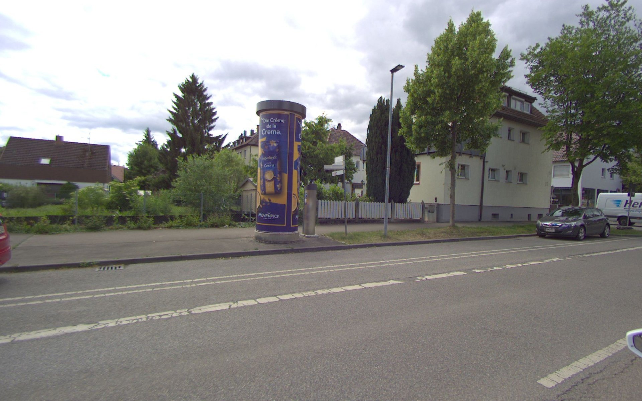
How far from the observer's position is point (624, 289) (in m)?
5.80

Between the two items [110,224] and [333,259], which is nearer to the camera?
[333,259]

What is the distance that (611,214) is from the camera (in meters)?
28.0

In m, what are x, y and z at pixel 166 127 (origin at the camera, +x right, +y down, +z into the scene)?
(-23.77, -10.97, 49.68)

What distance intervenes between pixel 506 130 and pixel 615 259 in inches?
663

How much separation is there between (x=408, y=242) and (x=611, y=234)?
38.9 ft

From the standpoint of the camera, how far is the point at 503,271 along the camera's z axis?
23.4ft

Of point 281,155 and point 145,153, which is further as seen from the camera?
point 145,153

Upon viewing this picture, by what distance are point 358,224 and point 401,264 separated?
724 centimetres

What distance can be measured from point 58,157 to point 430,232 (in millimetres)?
50486

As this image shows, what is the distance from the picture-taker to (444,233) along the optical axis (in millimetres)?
13548

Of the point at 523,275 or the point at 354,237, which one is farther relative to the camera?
the point at 354,237

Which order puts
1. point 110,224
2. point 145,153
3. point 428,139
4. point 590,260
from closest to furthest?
1. point 590,260
2. point 110,224
3. point 428,139
4. point 145,153

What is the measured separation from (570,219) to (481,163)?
7385 mm

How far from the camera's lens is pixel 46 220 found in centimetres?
1037

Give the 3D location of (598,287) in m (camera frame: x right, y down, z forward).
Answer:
(4.94, 1.46, 5.92)

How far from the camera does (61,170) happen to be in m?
43.3

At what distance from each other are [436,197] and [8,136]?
54.2 metres

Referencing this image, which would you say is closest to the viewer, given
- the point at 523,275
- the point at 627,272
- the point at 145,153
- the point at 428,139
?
the point at 523,275

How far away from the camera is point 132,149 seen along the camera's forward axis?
3076 inches

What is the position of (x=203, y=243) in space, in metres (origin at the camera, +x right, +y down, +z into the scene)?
(-3.26, 1.06, 8.93)

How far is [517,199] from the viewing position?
78.9ft

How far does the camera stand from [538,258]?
346 inches
